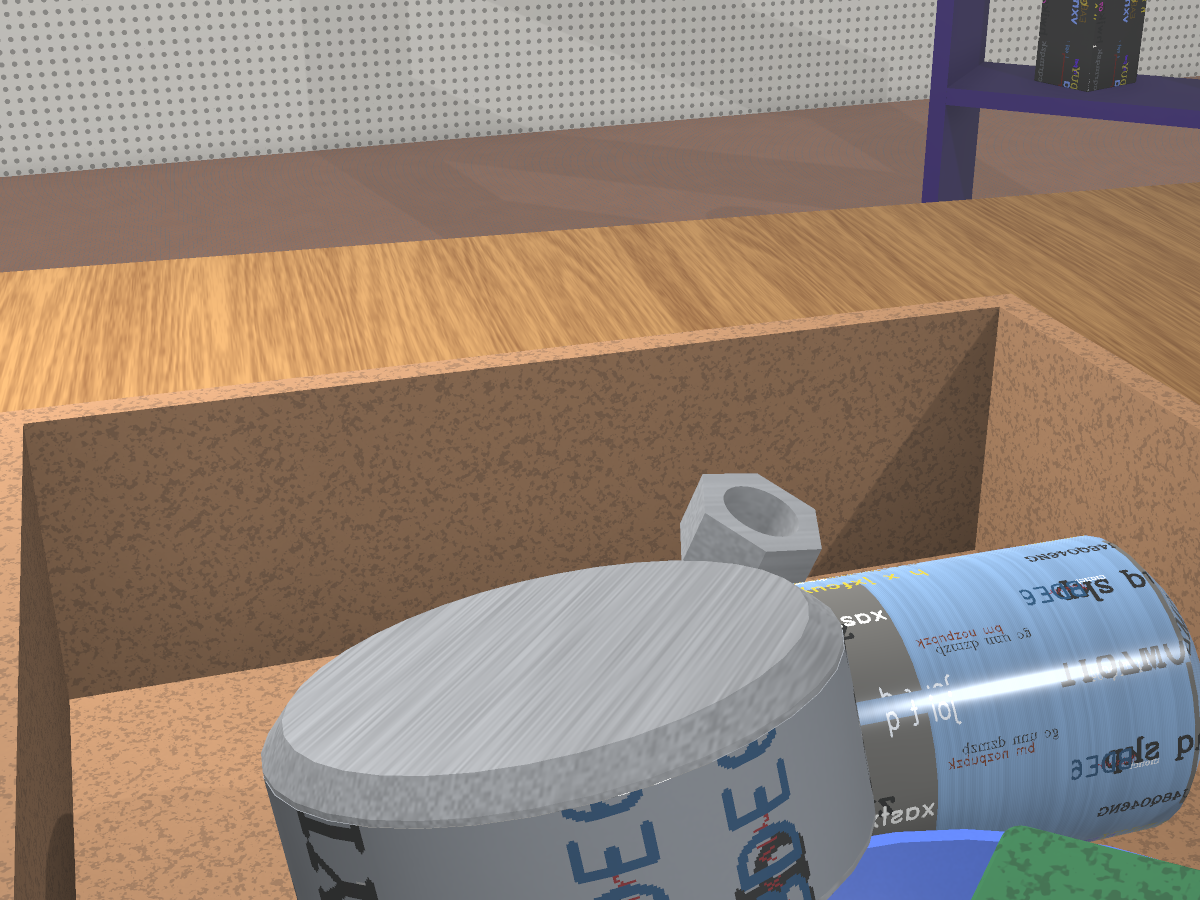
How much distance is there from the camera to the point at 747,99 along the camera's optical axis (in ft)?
12.651

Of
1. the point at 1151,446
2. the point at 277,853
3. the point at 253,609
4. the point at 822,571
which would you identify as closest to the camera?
the point at 277,853

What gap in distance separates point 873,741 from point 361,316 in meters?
0.400

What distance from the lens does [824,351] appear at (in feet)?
1.354

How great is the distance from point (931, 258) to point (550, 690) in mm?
528

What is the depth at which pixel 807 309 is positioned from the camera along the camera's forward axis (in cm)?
65.1

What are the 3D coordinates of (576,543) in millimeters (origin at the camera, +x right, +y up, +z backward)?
(-6, -24, -413)

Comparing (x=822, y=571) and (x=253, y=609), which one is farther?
(x=822, y=571)

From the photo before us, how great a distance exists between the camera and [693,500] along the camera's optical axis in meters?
0.341

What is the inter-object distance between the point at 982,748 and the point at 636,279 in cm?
41.6

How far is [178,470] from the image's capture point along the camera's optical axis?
0.373 m

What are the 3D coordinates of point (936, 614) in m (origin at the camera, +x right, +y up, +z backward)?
(0.063, -0.031, -0.304)

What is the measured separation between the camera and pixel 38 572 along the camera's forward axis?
1.121 ft

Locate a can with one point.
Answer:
[582, 746]

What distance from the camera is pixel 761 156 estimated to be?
137.88 inches

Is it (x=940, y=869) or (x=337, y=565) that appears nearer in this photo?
(x=940, y=869)

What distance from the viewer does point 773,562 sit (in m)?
0.326

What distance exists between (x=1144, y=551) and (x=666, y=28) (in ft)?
11.450
